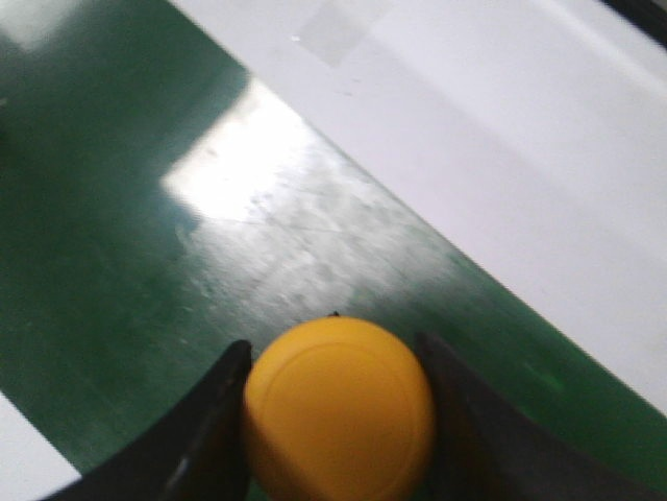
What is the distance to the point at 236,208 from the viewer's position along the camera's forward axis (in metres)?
0.20

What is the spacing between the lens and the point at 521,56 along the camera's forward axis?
274mm

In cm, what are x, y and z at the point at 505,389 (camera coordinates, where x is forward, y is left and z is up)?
(17.8, -6.0, -5.2)

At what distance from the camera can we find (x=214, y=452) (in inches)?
3.13

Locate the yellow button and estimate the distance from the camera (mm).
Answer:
[339,407], 93 mm

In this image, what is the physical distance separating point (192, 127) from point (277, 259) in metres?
0.06

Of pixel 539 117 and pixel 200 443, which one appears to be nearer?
pixel 200 443

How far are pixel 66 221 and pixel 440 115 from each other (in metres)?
0.18

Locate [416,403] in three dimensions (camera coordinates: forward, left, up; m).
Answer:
(0.094, -0.016, -0.030)

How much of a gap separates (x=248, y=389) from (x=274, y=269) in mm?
95

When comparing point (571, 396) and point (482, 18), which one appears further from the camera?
point (482, 18)

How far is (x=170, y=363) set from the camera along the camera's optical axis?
0.616ft

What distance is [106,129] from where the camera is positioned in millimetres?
205

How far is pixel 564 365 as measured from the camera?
0.582 feet

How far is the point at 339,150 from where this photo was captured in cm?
19.8

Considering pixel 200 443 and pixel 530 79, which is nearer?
pixel 200 443

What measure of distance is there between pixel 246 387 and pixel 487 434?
0.149ft

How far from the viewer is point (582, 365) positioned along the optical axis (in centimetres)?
17.7
